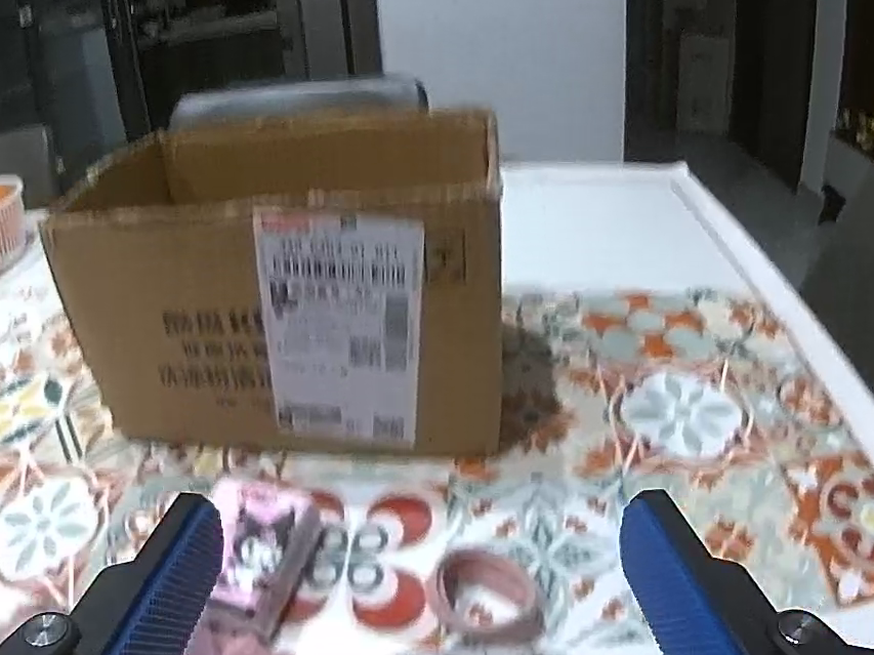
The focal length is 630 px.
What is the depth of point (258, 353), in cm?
29.8
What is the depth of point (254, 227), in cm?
25.9
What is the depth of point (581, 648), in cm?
22.7
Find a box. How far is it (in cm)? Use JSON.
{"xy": [282, 281], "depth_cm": 27.3}
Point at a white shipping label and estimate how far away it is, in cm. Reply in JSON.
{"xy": [338, 281], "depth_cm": 27.0}
